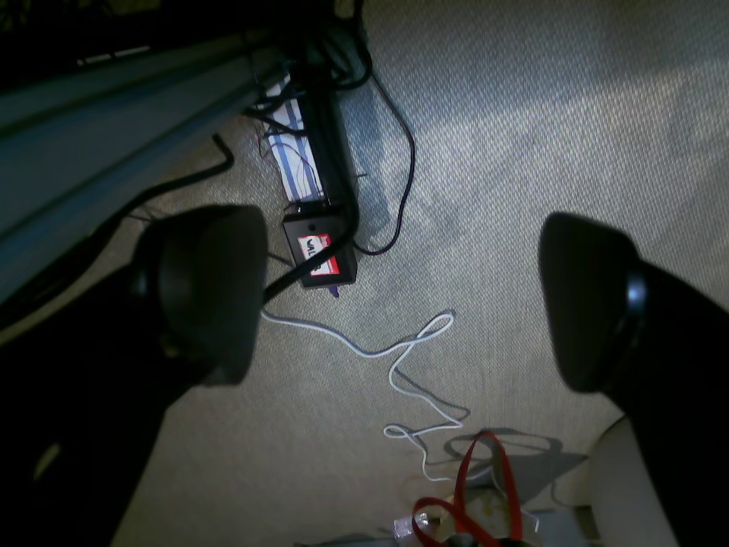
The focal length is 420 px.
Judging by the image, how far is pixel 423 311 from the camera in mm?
812

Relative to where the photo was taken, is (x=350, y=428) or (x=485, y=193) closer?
(x=485, y=193)

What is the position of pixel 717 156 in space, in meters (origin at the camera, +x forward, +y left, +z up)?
(0.616, -0.564, 0.188)

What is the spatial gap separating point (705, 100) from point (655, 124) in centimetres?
7.5

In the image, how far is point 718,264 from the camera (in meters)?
0.727

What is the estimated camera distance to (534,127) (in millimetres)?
608

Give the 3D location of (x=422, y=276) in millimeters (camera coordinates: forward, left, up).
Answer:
(767, -109, -5)

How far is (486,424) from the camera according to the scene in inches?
39.64

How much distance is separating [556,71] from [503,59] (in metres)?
0.080

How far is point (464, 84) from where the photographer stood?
58.2 centimetres

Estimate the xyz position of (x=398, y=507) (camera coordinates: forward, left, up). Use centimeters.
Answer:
(121.1, -10.0, -68.6)

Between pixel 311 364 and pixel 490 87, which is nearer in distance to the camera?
pixel 490 87

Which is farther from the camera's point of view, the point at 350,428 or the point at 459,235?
the point at 350,428

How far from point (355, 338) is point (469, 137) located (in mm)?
451

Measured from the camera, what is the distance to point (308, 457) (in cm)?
106.7

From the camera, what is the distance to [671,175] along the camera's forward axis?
63.6 centimetres

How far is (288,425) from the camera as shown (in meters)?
0.997

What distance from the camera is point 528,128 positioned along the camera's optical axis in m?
0.609

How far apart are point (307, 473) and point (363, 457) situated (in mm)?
159

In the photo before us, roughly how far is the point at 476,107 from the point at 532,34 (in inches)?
4.54

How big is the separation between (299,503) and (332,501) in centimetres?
9.1
